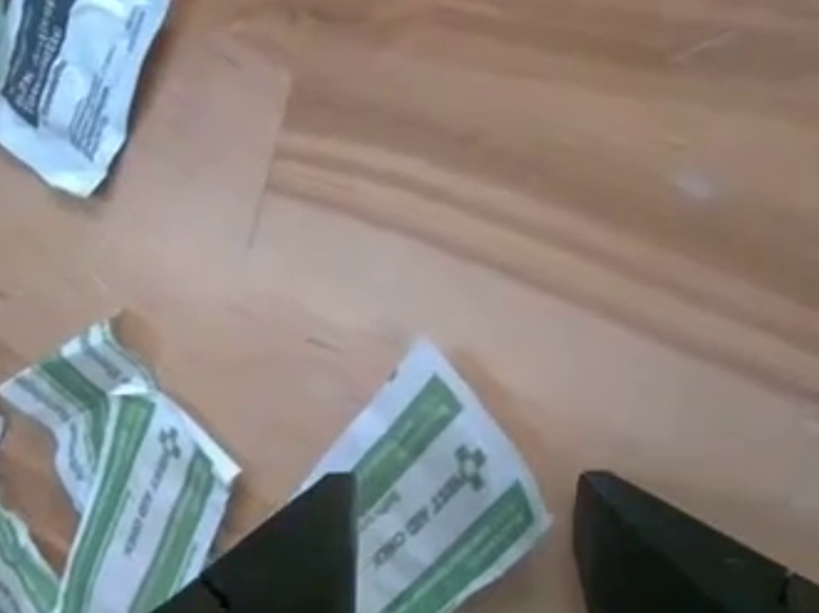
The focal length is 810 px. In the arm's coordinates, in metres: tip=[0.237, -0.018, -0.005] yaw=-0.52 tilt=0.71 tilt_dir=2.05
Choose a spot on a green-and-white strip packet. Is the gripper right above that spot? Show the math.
Green-and-white strip packet: pixel (425, 514)
Spot straight below the gripper: (497, 497)
Offset right in the image ~ -0.012 m
Offset up in the image ~ -0.003 m
Image right, in the arm's axes = (cos(yaw), sin(yaw)) = (cos(-0.52), sin(-0.52)) = (0.868, -0.497)
Image up, in the arm's axes = (-sin(yaw), cos(yaw)) = (0.497, 0.868)
Move = offset right * image right + offset up * image up = -0.012 * (0.868, -0.497) + (-0.003) * (0.497, 0.868) = (-0.012, 0.003) m
Goal = tip + move = (0.237, -0.018) + (-0.012, 0.003) = (0.225, -0.015) m
Distance to move = sqrt((-0.012)**2 + 0.003**2) = 0.012 m
Lined up (within 0.02 m)? 0.012 < 0.02, so yes
